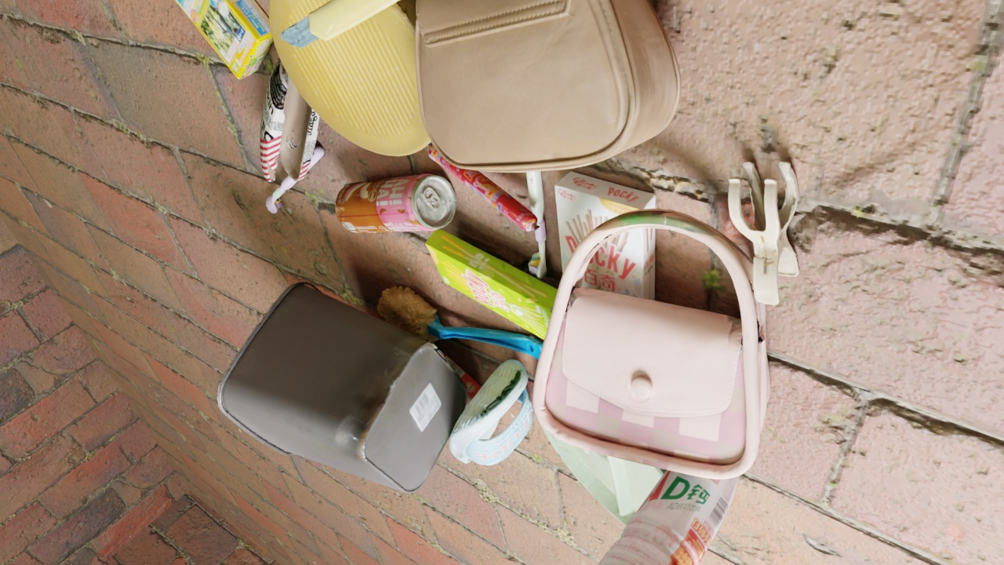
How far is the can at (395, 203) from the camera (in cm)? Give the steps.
Edges: (334, 203), (456, 203)
Physical size across the view ≈ 13.0 cm
Apparent size = 456 - 334 = 122 px
Focal length ≈ 720 px
Depth = focal length * physical size / apparent size = 720 * 13.0 / 122 = 76.7 cm
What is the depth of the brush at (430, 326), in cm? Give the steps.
Edges: (380, 296), (538, 357)
Physical size across the view ≈ 20.4 cm
Apparent size = sqrt((538 - 380)^2 + (357 - 296)^2) = 169 px
Depth = focal length * physical size / apparent size = 720 * 20.4 / 169 = 86.9 cm
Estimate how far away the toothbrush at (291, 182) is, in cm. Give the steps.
Edges: (321, 146), (268, 210)
Physical size across the view ≈ 10.6 cm
Apparent size = sqrt((321 - 268)^2 + (210 - 146)^2) = 83 px
Depth = focal length * physical size / apparent size = 720 * 10.6 / 83 = 92.0 cm
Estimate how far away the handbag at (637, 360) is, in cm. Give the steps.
Edges: (651, 209), (651, 466)
Physical size across the view ≈ 21.2 cm
Apparent size = 466 - 209 = 257 px
Depth = focal length * physical size / apparent size = 720 * 21.2 / 257 = 59.4 cm
